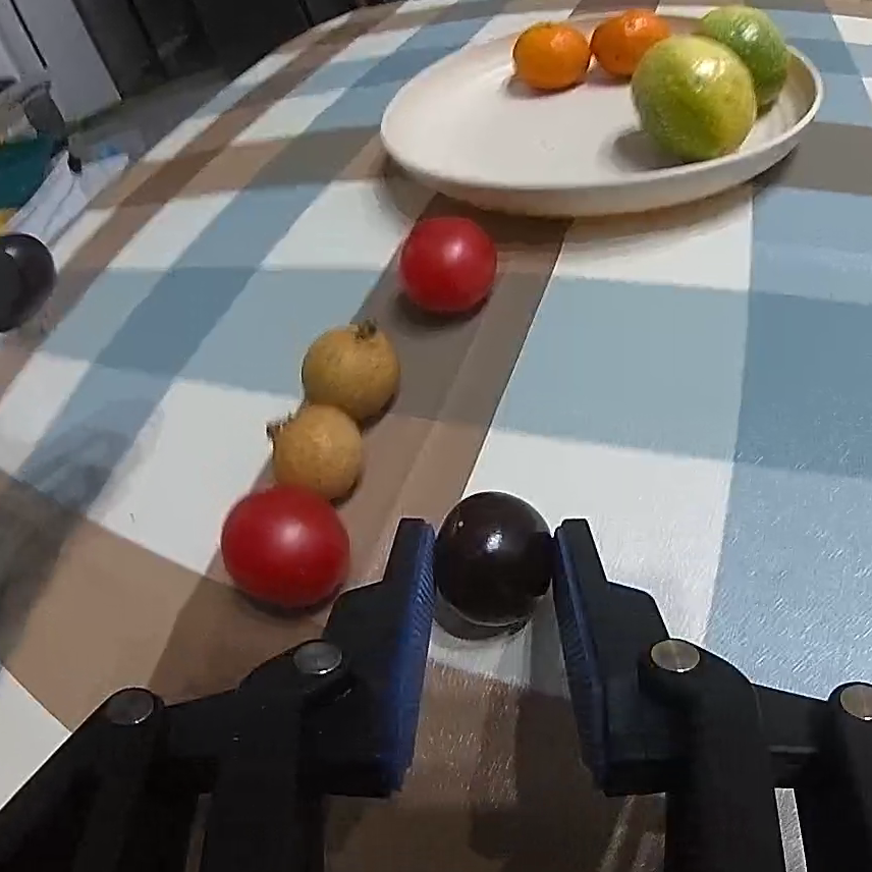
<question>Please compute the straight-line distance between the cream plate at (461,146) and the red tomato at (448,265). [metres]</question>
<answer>~0.11m</answer>
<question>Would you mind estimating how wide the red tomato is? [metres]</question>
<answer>~0.03m</answer>
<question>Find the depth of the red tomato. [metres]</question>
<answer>~0.19m</answer>
